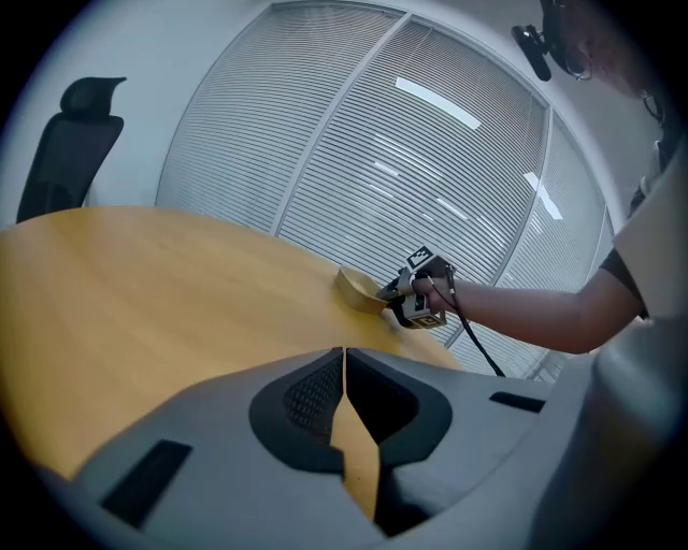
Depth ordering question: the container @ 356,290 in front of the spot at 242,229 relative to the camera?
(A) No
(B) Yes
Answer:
B
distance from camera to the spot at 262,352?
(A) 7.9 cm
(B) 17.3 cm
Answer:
B
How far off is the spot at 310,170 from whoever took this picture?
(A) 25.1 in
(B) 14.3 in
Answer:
A
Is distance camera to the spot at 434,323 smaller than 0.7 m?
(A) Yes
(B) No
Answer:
A
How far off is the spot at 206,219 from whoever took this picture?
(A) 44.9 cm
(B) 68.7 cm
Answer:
A
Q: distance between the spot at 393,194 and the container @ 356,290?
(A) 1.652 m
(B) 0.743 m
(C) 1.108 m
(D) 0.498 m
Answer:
D
